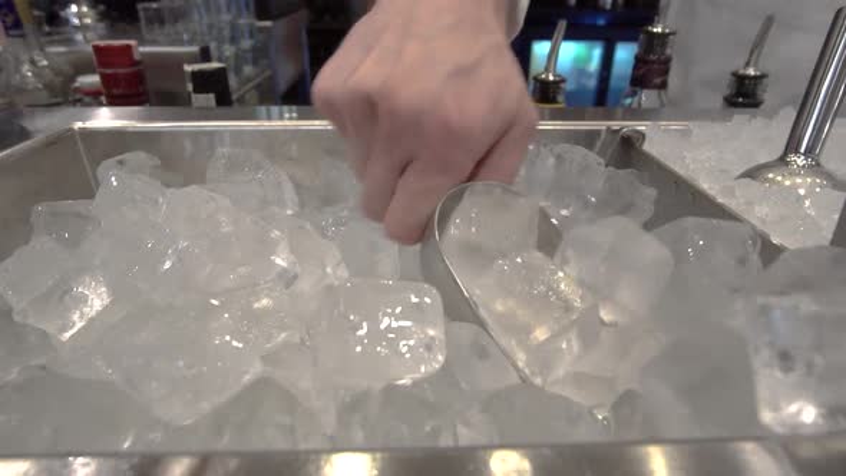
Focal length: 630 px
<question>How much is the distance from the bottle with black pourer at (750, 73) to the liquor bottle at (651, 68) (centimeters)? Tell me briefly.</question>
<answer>I'd say 9.1 centimetres.</answer>
